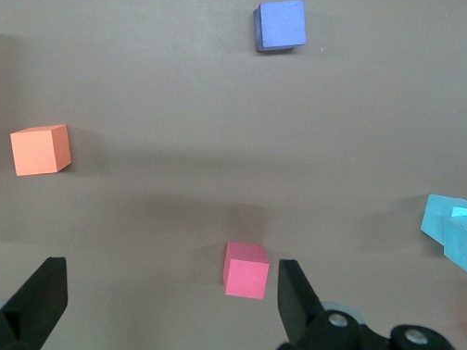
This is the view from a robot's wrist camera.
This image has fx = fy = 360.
The breadth of the bottom block at (246,261) is about 6.3 cm.
Between the blue block at (279,20) and the small sky-blue foam cube at (439,206), the one closer to the camera is the blue block.
In camera coordinates, the bottom block at (246,261) has a depth of 53.1 cm.
